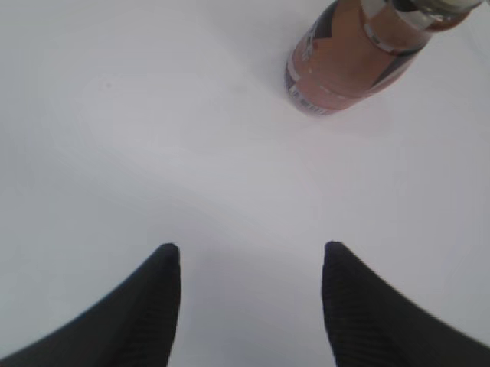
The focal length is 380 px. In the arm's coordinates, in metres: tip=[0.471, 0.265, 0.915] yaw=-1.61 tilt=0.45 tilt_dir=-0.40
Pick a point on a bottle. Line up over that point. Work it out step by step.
Bottle: pixel (363, 42)
Where the gripper would land: (213, 227)
Gap right in the image ≈ 0.059 m
Gap up in the image ≈ 0.096 m
Image right, in the arm's axes = (cos(yaw), sin(yaw)) = (cos(-1.61), sin(-1.61)) = (-0.039, -0.999)
Image up, in the arm's axes = (-sin(yaw), cos(yaw)) = (0.999, -0.039)
Move = gap right · image right + gap up · image up = 0.059 · (-0.039, -0.999) + 0.096 · (0.999, -0.039) = (0.094, -0.063) m
New position = tip + move = (0.471, 0.265) + (0.094, -0.063) = (0.565, 0.202) m
Length of the move = √(0.094² + (-0.063)²) = 0.113 m
Already lined up (within 0.02 m)? 0.113 ≥ 0.02, so no
